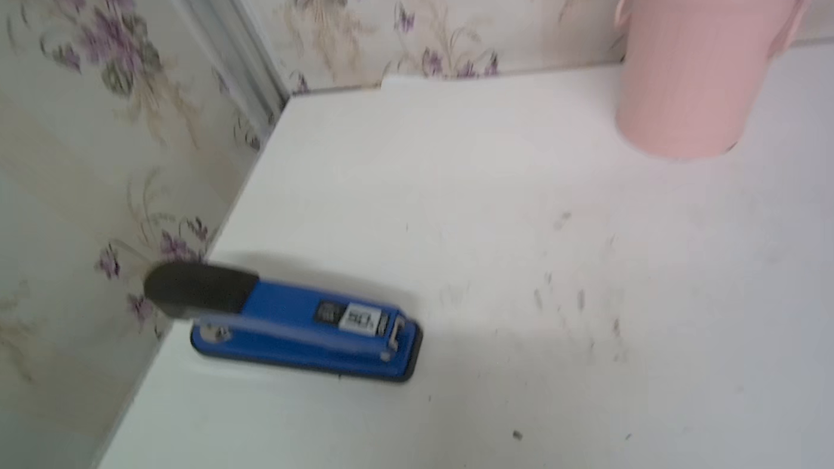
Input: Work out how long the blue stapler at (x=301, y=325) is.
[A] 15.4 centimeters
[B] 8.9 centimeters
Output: A
